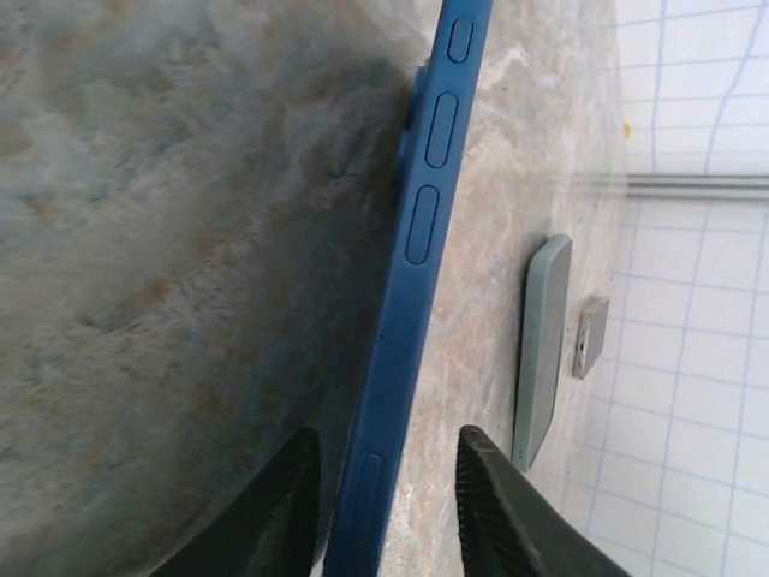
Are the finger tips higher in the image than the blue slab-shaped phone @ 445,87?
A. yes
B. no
B
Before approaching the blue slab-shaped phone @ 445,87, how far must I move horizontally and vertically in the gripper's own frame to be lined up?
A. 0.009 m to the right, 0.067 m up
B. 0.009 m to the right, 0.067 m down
A
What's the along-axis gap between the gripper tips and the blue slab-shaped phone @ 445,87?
0.016 m
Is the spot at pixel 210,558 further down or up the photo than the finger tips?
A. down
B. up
A
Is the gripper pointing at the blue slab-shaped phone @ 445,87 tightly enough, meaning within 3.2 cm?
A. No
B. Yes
A
